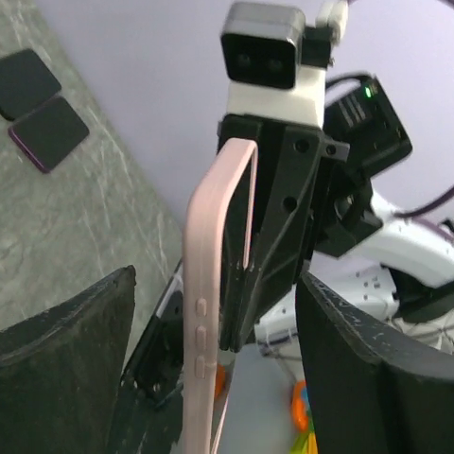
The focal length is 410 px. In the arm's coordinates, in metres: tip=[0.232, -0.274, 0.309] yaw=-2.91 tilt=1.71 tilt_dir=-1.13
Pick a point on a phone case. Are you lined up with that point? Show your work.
Phone case: at (200, 284)
Going straight down, the gripper lands: left of the image
Offset right in the image ~ -0.012 m, ignoring height (the point only appears right of the landing spot because of the viewpoint)
Offset up in the image ~ -0.018 m
Image right, in the arm's axes = (cos(yaw), sin(yaw)) = (cos(-2.91), sin(-2.91)) = (-0.973, -0.230)
Image up, in the arm's axes = (-sin(yaw), cos(yaw)) = (0.230, -0.973)
Move = offset right * image right + offset up * image up = -0.012 * (-0.973, -0.230) + (-0.018) * (0.230, -0.973) = (0.008, 0.020) m
Goal = tip + move = (0.232, -0.274) + (0.008, 0.020) = (0.240, -0.254) m
Distance to move = sqrt(0.008**2 + 0.020**2) = 0.022 m
Lined up (within 0.02 m)? 0.022 >= 0.02, so no
